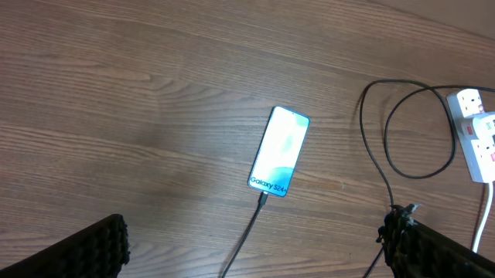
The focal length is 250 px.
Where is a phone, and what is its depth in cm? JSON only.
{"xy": [284, 136], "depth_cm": 46.7}
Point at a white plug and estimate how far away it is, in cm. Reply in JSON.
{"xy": [475, 120], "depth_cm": 50.2}
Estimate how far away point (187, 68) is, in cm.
44.6
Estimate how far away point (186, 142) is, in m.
0.440
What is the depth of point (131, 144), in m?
0.422
